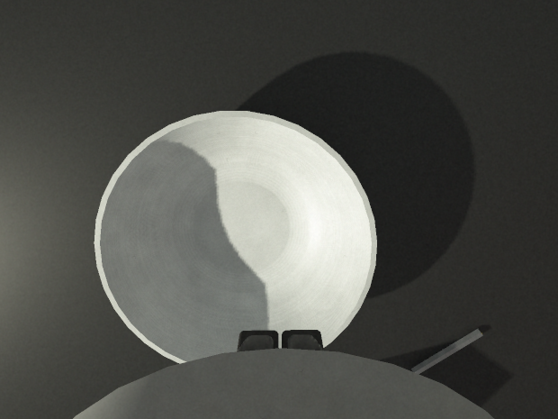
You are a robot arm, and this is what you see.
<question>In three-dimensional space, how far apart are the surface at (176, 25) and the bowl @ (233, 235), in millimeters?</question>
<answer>around 129 mm</answer>
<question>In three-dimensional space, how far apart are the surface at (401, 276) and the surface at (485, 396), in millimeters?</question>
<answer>around 118 mm</answer>
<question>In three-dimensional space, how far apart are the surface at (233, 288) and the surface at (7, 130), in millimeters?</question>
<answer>around 168 mm</answer>
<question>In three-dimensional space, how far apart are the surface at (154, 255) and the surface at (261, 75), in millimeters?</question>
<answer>around 127 mm</answer>
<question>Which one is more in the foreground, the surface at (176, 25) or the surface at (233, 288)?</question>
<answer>the surface at (176, 25)</answer>
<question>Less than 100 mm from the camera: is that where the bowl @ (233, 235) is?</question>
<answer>no</answer>
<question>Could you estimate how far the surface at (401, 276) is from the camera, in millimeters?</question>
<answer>around 298 mm</answer>
